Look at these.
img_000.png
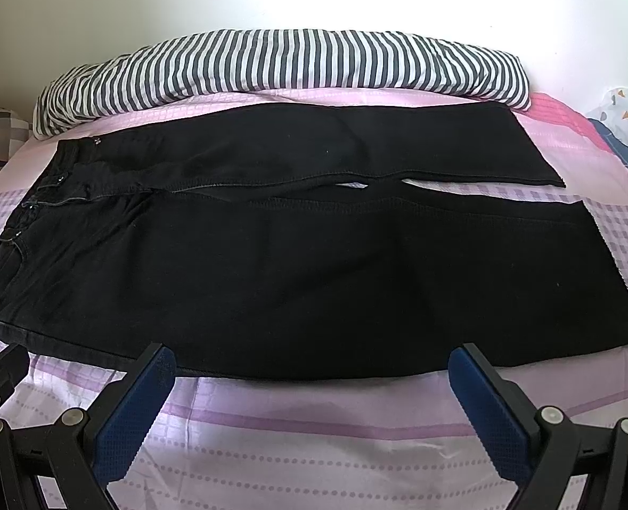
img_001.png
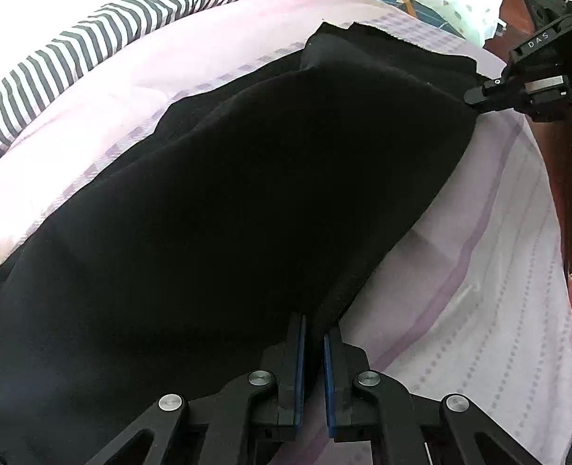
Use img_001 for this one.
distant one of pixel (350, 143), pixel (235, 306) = pixel (350, 143)
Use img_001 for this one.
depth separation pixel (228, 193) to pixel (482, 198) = 1 in
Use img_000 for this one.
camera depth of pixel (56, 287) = 10 in
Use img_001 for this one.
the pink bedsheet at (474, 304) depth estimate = 5 in
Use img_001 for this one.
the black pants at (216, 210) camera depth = 5 in
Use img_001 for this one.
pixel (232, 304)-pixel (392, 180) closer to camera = pixel (232, 304)
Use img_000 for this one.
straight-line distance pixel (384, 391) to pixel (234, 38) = 22 in
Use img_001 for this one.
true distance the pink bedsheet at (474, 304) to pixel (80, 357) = 8 in
